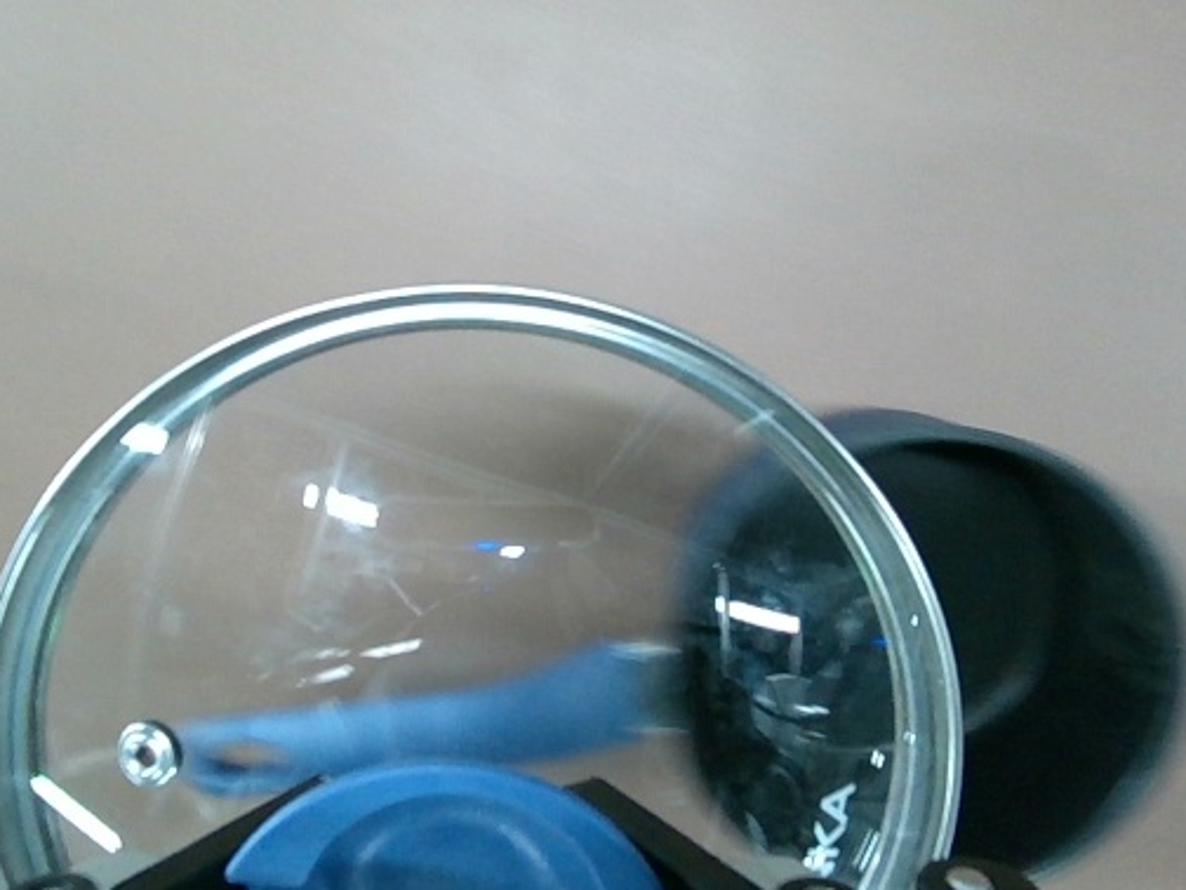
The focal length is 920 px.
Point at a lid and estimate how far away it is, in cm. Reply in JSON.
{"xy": [311, 580], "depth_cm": 37.2}
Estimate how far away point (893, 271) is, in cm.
35.7
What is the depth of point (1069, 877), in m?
0.39
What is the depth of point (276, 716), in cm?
17.7
